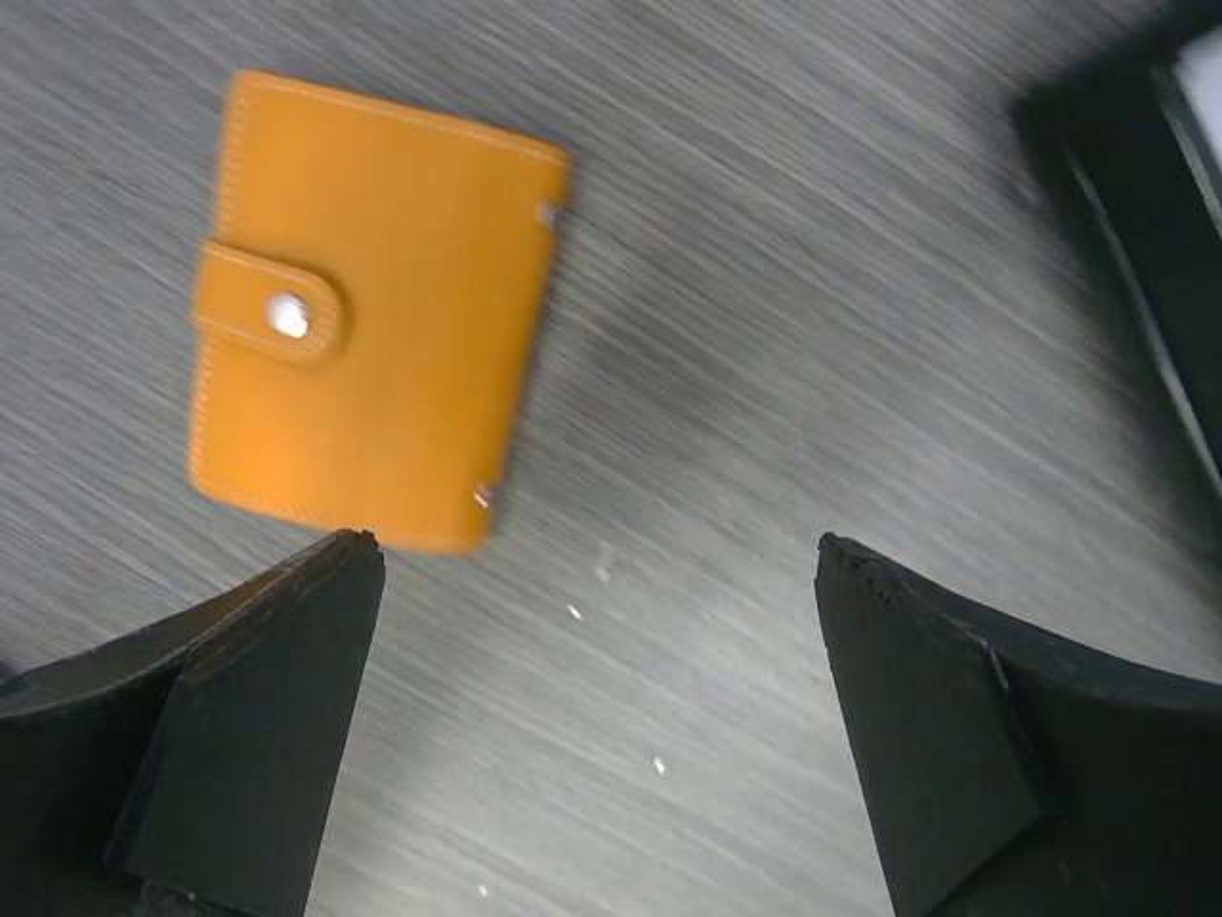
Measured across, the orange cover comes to 8.2 cm.
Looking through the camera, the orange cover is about 18.0 cm away.
